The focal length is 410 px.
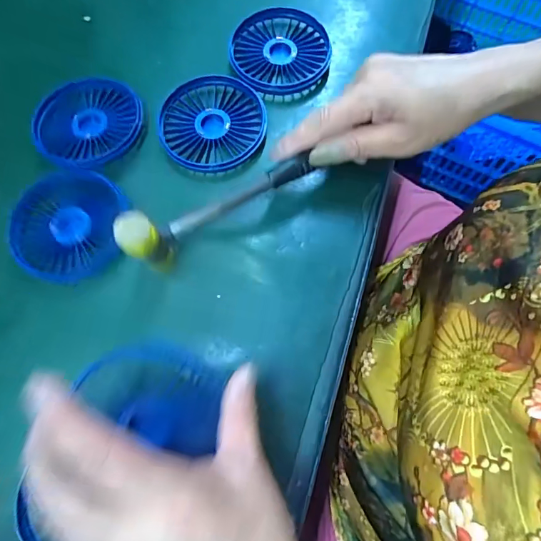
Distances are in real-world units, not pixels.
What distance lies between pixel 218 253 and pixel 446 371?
6.96 inches

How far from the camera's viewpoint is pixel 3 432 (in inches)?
10.61

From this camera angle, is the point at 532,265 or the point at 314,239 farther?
the point at 314,239

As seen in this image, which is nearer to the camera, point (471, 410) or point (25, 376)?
point (471, 410)

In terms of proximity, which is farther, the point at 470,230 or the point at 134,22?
the point at 134,22

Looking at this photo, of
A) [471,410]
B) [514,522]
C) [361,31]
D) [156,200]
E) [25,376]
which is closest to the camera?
[514,522]

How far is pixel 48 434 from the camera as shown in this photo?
0.581 ft

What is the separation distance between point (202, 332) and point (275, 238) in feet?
0.30

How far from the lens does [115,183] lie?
0.32m

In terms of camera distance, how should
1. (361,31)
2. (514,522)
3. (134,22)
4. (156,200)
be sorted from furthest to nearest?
(134,22) → (361,31) → (156,200) → (514,522)

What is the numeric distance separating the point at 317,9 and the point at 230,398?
35.4 centimetres

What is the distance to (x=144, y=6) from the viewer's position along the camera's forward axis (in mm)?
417

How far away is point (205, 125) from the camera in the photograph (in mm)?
339

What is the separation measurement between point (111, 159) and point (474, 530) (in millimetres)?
327

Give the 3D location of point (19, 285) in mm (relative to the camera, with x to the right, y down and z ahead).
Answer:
(-185, 11, 299)

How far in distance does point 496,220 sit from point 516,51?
127mm

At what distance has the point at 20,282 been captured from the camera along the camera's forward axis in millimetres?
300

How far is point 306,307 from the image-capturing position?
30.1cm

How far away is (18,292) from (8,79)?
219 mm

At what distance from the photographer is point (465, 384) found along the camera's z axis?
205mm

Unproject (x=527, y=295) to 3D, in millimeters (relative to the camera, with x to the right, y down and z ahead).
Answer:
(123, 12, 194)

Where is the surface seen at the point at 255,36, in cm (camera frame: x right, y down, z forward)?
(-1.3, -21.0, 36.3)

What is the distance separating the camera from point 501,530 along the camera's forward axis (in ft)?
0.55
